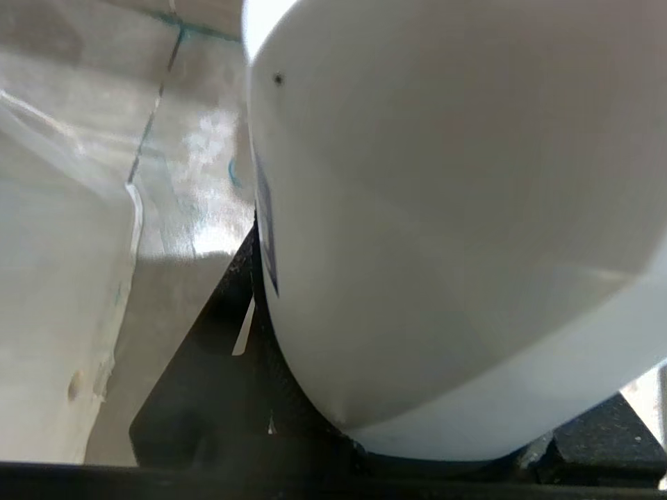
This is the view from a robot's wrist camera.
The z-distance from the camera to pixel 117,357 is 301 mm.
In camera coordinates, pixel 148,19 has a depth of 381 mm.
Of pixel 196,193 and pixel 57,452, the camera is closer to pixel 57,452.
